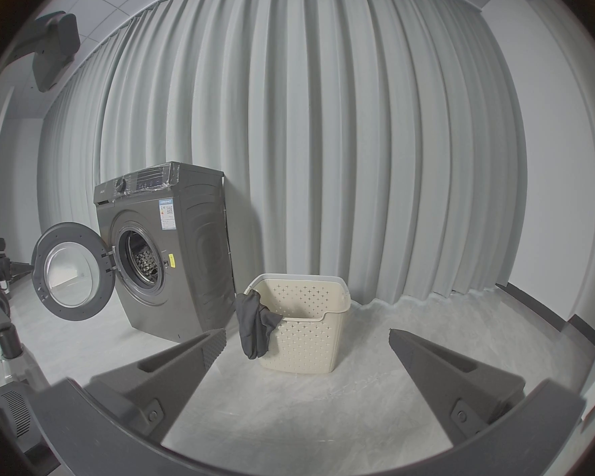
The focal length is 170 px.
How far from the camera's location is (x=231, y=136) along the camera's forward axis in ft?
2.777

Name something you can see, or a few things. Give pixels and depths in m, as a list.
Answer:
- black garment (254, 324): 0.506 m
- laundry basket (305, 324): 0.534 m

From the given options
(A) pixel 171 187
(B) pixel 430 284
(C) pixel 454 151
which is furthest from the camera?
(B) pixel 430 284

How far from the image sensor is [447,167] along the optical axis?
75.8cm

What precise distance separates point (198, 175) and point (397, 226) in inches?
41.09

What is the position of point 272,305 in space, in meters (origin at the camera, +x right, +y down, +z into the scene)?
(-0.121, 0.323, 0.804)

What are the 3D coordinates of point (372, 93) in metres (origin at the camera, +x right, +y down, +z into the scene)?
(0.390, -0.774, 0.726)

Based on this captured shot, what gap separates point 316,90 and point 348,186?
551 millimetres

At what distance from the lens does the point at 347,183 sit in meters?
0.869

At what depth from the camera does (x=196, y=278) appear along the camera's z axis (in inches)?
25.56

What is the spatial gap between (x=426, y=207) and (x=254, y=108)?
1133mm

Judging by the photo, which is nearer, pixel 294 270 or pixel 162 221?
pixel 162 221

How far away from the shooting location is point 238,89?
0.788 m

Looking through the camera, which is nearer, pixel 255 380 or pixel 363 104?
pixel 255 380

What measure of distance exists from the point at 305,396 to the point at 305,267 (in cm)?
64.6

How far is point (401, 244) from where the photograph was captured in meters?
0.926

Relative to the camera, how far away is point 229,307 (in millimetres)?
944

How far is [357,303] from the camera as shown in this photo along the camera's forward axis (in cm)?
107.7
